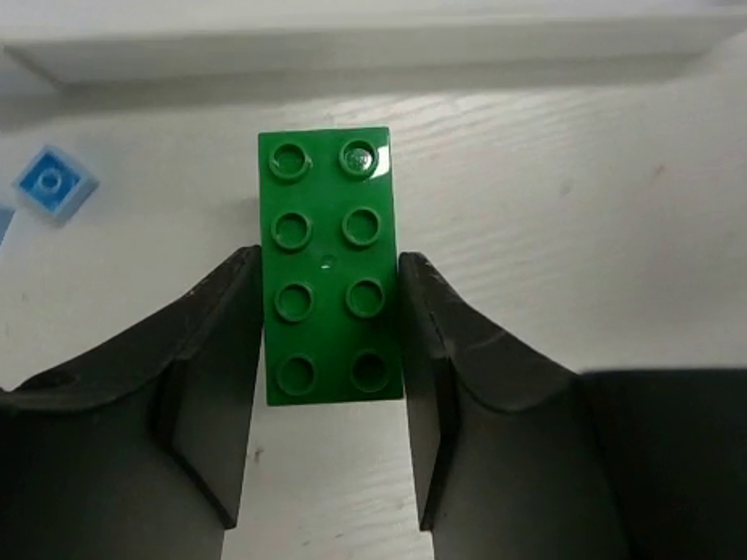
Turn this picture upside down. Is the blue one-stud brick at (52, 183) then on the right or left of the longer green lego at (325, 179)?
right
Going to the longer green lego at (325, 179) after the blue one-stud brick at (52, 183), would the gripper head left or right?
right
